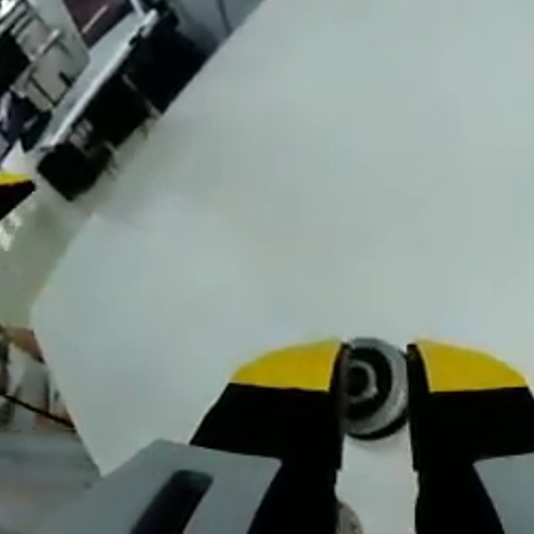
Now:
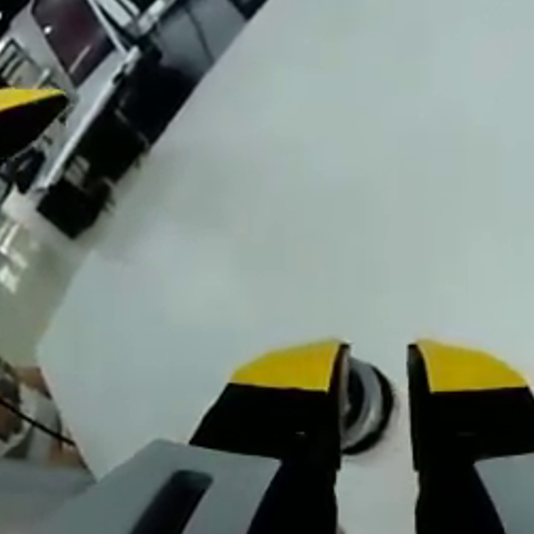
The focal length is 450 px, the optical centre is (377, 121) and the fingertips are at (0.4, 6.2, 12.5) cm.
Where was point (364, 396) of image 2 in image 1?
[392, 376]
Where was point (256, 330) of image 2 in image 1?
[266, 310]
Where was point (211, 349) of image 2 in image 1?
[213, 329]
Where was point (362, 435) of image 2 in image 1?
[391, 418]
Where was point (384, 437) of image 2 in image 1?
[402, 423]
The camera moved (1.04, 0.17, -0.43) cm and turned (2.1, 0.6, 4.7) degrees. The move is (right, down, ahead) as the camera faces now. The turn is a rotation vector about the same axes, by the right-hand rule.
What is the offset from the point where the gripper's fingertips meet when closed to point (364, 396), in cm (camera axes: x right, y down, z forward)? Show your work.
Match in image 1: (392, 376)
Lens distortion: too large to triangulate
Depth by eye ≈ 15.1 cm
Right of the camera ≈ -0.5 cm
Down from the camera ≈ 10.6 cm
Offset = (right, down, depth) − fingertips = (-0.5, 10.6, 15.1) − (0.4, 6.2, 12.5) = (-0.9, 4.4, 2.6) cm
If I closed now, would that point be between the fingertips? no
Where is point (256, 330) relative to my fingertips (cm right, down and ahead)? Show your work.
Match in image 1: (266, 310)
Lens distortion: too large to triangulate
Depth by eye ≈ 23.6 cm
Right of the camera ≈ -7.1 cm
Down from the camera ≈ 12.2 cm
Offset = (right, down, depth) − fingertips = (-7.1, 12.2, 23.6) − (0.4, 6.2, 12.5) = (-7.5, 6.0, 11.1) cm
If I closed now, would that point be between the fingertips? no
